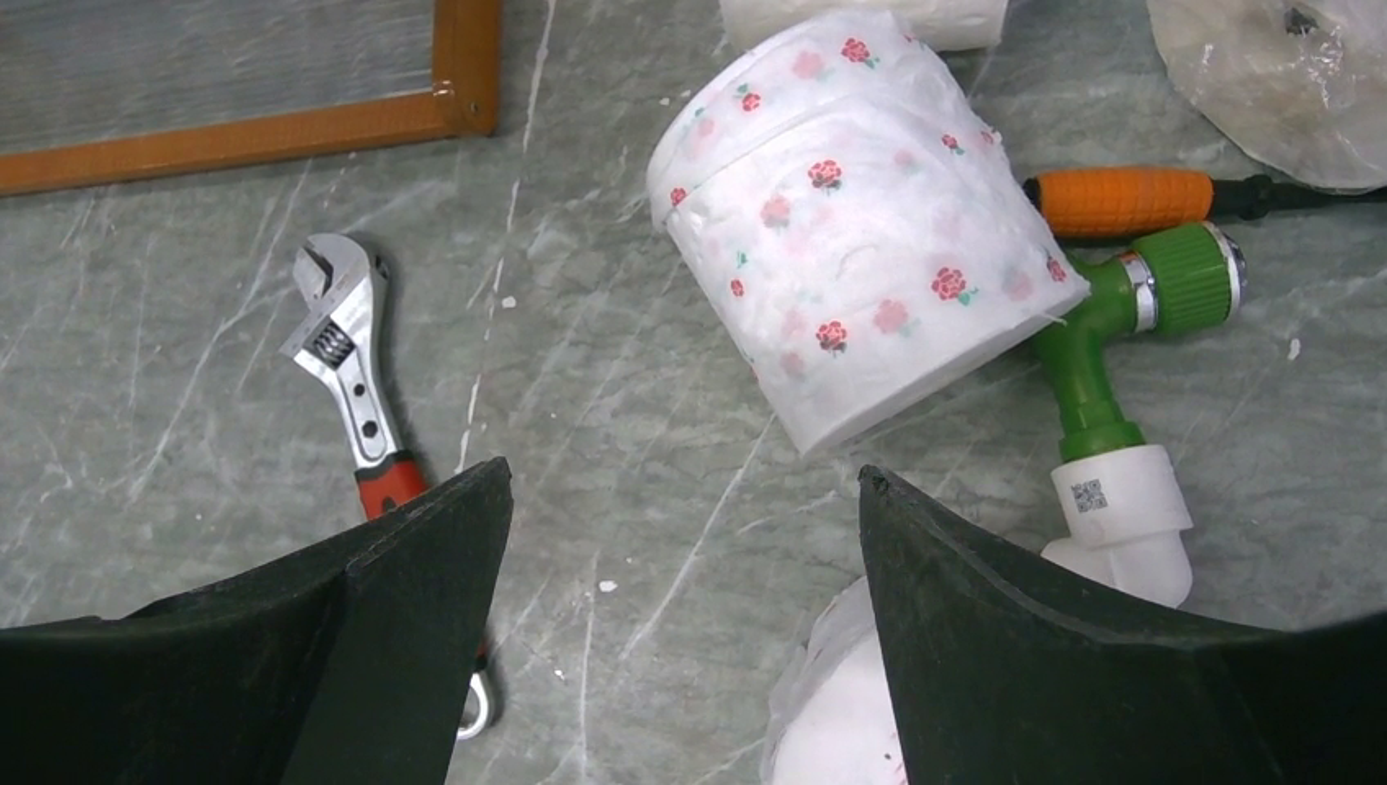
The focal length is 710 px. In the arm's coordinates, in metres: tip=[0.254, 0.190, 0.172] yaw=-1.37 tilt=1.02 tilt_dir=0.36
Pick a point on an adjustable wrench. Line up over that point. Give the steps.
Adjustable wrench: pixel (339, 270)
Going straight down, the gripper lands at: (793, 480)
Error right in the picture ~ -0.221 m
Error up in the picture ~ 0.104 m
Picture right, in the arm's axes = (cos(yaw), sin(yaw)) = (cos(-1.37), sin(-1.37)) = (0.199, -0.980)
Picture up, in the arm's axes = (-sin(yaw), cos(yaw)) = (0.980, 0.199)
Move = error right * picture right + error up * picture up = -0.221 * (0.199, -0.980) + 0.104 * (0.980, 0.199) = (0.058, 0.237) m
Target = tip + move = (0.254, 0.190) + (0.058, 0.237) = (0.312, 0.427) m
Length of the move = sqrt(0.058**2 + 0.237**2) = 0.244 m
Lined up before the move (within 0.02 m)? 0.244 >= 0.02, so no
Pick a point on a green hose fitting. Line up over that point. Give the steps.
Green hose fitting: pixel (1168, 287)
Going straight down, the gripper lands at: (793, 480)
Error right in the picture ~ 0.139 m
Error up in the picture ~ 0.067 m
Picture right, in the arm's axes = (cos(yaw), sin(yaw)) = (cos(-1.37), sin(-1.37)) = (0.199, -0.980)
Picture up, in the arm's axes = (-sin(yaw), cos(yaw)) = (0.980, 0.199)
Move = error right * picture right + error up * picture up = 0.139 * (0.199, -0.980) + 0.067 * (0.980, 0.199) = (0.093, -0.123) m
Target = tip + move = (0.254, 0.190) + (0.093, -0.123) = (0.347, 0.067) m
Length of the move = sqrt(0.093**2 + (-0.123)**2) = 0.154 m
Lined up before the move (within 0.02 m)? 0.154 >= 0.02, so no
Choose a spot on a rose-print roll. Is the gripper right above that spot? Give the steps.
Rose-print roll: pixel (849, 219)
Going straight down, the gripper lands at: (793, 480)
Error right in the picture ~ 0.034 m
Error up in the picture ~ 0.075 m
Picture right, in the arm's axes = (cos(yaw), sin(yaw)) = (cos(-1.37), sin(-1.37)) = (0.199, -0.980)
Picture up, in the arm's axes = (-sin(yaw), cos(yaw)) = (0.980, 0.199)
Move = error right * picture right + error up * picture up = 0.034 * (0.199, -0.980) + 0.075 * (0.980, 0.199) = (0.080, -0.018) m
Target = tip + move = (0.254, 0.190) + (0.080, -0.018) = (0.334, 0.172) m
Length of the move = sqrt(0.080**2 + (-0.018)**2) = 0.082 m
Lined up (within 0.02 m)? 0.082 >= 0.02, so no
